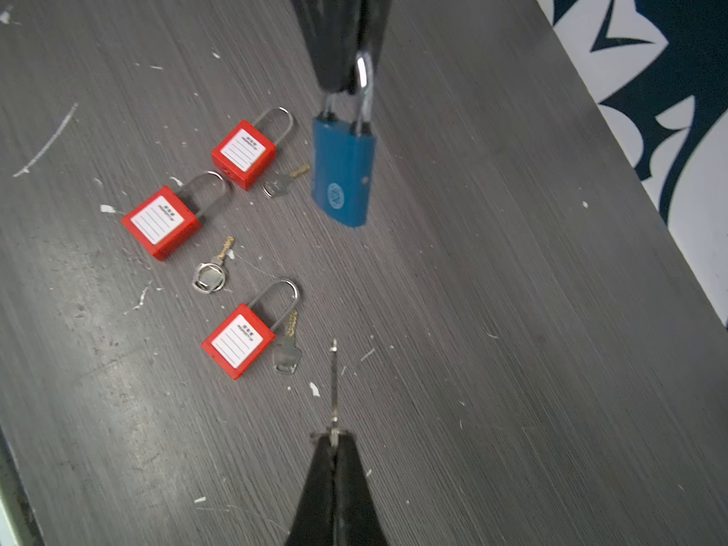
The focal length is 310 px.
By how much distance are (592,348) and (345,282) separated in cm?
29.3

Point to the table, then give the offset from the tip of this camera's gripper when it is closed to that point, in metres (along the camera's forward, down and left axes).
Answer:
(508, 283), offset (0.258, -0.040, -0.166)

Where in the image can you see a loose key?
[213, 270]

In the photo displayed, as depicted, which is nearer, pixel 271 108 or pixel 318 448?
pixel 318 448

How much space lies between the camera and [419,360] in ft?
0.991

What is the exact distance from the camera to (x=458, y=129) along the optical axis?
37.3 cm

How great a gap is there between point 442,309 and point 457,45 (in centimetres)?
31.4

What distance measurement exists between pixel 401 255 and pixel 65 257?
11.56 inches

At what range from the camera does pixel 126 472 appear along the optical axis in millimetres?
214

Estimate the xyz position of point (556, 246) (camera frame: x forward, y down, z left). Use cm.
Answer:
(38.3, -2.9, -22.3)

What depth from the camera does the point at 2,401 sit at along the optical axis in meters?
0.198

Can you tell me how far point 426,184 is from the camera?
0.344 meters

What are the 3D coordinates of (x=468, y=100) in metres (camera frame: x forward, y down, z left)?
(0.386, -0.195, -0.124)

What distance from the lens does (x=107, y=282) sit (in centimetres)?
23.3

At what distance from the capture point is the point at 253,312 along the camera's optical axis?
0.263m

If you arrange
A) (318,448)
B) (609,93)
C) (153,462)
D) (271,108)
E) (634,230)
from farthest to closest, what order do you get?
1. (609,93)
2. (634,230)
3. (271,108)
4. (153,462)
5. (318,448)

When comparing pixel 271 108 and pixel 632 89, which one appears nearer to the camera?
pixel 271 108

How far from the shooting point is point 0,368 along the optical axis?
20.1 cm

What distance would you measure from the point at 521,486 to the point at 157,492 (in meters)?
0.323
